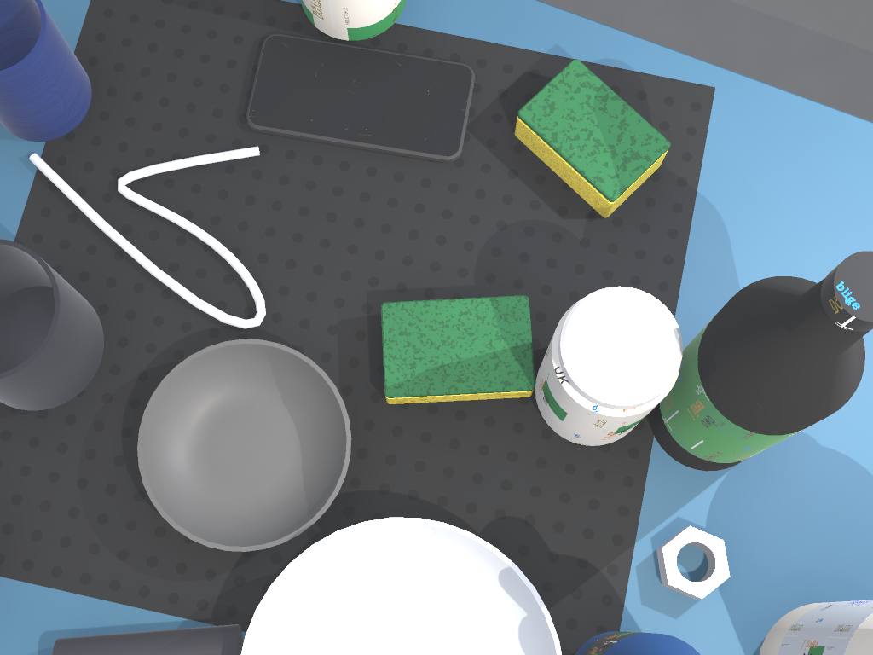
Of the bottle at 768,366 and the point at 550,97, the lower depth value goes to the bottle at 768,366.
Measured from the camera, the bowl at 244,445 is 76.8 cm away.
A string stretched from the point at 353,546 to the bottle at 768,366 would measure 28.2 cm.
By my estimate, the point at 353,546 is 72.0 cm from the camera.
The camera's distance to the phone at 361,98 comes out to 82.2 cm.
